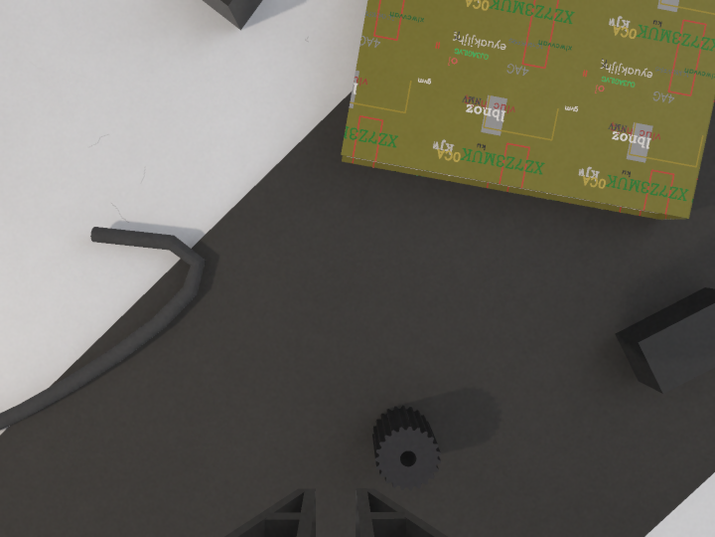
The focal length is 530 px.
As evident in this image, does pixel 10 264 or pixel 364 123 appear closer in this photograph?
pixel 364 123

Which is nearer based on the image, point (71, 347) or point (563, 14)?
point (563, 14)

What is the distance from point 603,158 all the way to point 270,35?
12.7 cm

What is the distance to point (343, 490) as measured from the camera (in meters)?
0.207

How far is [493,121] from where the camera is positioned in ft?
0.595

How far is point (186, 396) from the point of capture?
7.99 inches

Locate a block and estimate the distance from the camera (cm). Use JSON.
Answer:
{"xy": [672, 342], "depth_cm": 18.8}

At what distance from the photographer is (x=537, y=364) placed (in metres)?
0.205

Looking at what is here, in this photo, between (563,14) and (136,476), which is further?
(136,476)

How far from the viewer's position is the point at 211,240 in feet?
0.654

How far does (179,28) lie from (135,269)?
9.1 centimetres

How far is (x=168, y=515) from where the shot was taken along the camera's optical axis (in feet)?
0.676

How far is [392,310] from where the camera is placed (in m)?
0.202

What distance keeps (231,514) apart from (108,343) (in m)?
0.081

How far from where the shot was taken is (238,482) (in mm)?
206

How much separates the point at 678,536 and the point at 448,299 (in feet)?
0.440

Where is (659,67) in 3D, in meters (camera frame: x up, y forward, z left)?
(0.068, 0.181, -0.103)

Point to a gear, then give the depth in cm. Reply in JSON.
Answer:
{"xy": [402, 438], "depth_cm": 18.3}

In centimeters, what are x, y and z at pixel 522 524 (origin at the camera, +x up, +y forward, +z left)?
(-10.0, 20.9, -6.5)
